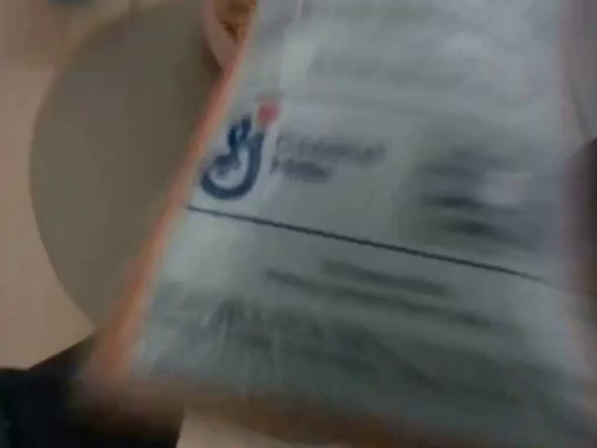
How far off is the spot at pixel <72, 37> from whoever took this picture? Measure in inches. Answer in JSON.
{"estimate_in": 12.8}

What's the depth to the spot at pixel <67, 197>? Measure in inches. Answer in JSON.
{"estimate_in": 11.4}

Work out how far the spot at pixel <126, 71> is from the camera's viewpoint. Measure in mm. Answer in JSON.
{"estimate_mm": 337}

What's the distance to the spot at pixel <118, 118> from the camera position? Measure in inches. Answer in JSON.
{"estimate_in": 12.7}

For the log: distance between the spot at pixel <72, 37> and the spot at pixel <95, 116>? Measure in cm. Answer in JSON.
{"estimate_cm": 7.5}

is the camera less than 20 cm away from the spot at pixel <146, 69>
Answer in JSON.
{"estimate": false}

